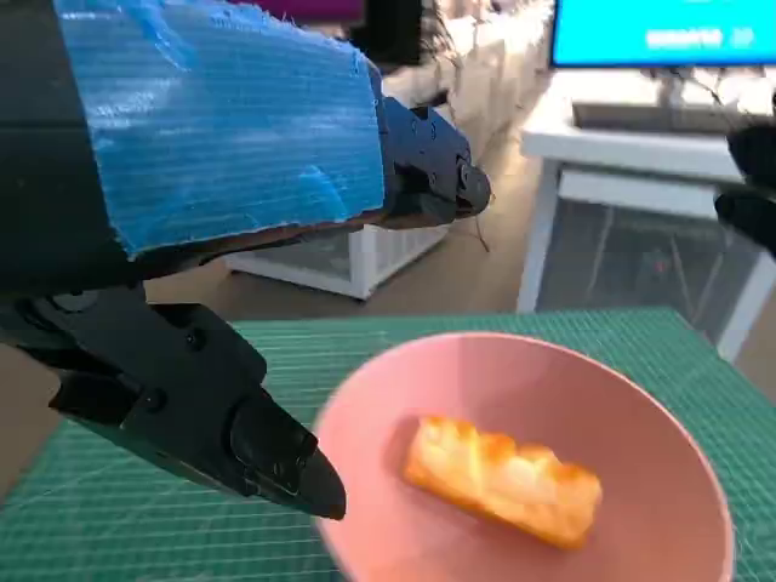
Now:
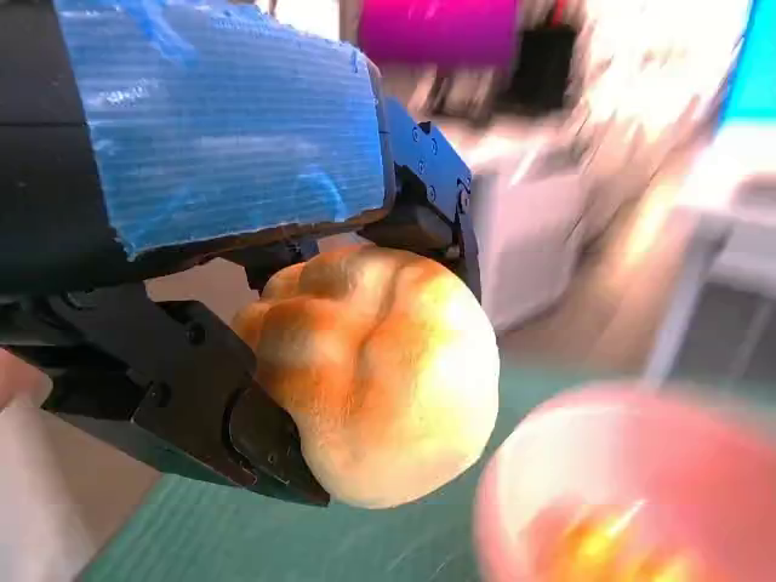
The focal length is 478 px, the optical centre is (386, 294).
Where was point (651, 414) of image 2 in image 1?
[479, 335]
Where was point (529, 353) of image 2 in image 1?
[419, 287]
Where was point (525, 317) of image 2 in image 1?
[412, 253]
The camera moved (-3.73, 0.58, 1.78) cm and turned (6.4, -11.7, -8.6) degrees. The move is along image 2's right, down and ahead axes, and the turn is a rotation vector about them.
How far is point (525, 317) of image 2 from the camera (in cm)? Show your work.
Match in image 1: (412, 253)
Lens distortion: small
Without the rotation = (412, 253) rotated by (-6.4, 11.7, 8.6) degrees = (514, 318)
Shift in x = 514 - 525 = -11 px
Pixels from centre = 514 - 386 = 128 px
Depth = (focal length · move right - pixels from centre · move ahead) / shift = (478 · (-3.73) - 128 · 1.78) / (-11) = (-1782.94 - 227.84) / (-11) = -2010.78 / (-11) = 182.8 cm
